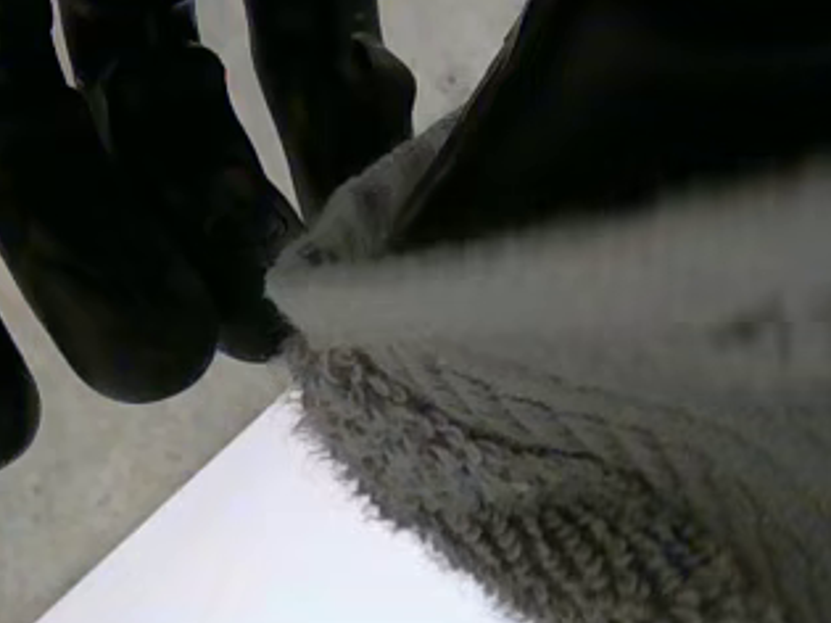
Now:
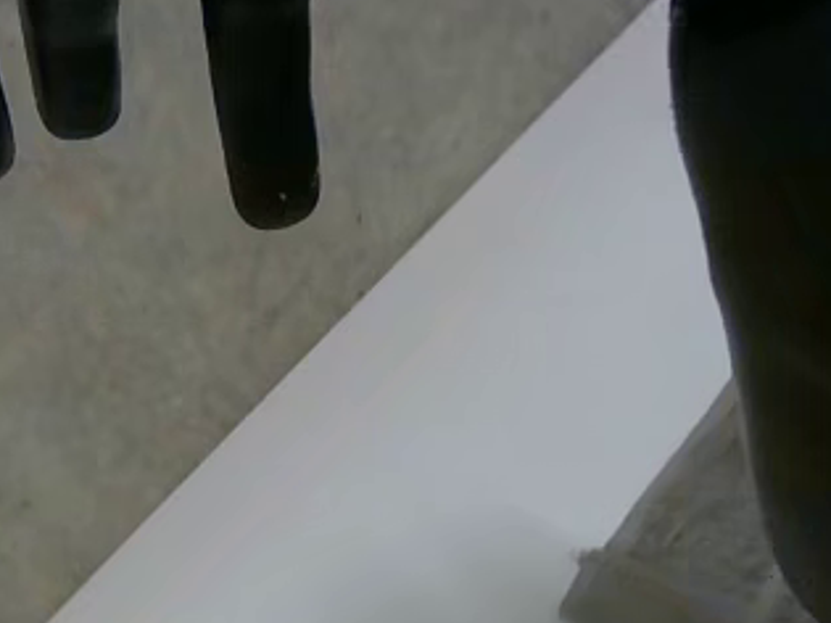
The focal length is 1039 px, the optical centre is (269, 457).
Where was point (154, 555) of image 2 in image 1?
out of view
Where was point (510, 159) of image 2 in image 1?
[160, 521]
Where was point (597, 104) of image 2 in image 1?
[248, 475]
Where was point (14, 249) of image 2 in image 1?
out of view
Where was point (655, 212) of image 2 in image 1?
out of view
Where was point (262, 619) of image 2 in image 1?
out of view
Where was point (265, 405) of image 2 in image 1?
out of view
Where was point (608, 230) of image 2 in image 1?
out of view
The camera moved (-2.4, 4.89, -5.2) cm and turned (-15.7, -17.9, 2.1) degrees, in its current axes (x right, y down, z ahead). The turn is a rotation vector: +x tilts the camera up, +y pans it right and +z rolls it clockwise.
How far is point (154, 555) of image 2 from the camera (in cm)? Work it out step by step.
Same point in image 1: out of view, so can't triangulate
Depth by eye ≈ 53.6 cm
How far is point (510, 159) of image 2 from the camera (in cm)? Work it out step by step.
Same point in image 1: (160, 521)
Lens distortion: small
With the camera's turn undone = (160, 521) rotated by (15.7, 17.9, -2.1) degrees = (488, 227)
Shift in y = 227 − 159 = 68 px
Pixels from centre = 227 − 457 = -230 px
Depth = (focal length × move down − pixels from centre × move ahead) / shift = (1039 × 4.89 − (-230) × (-5.2)) / 68 = (5080.71 − 1196) / 68 = 3884.71 / 68 = 57.1 cm
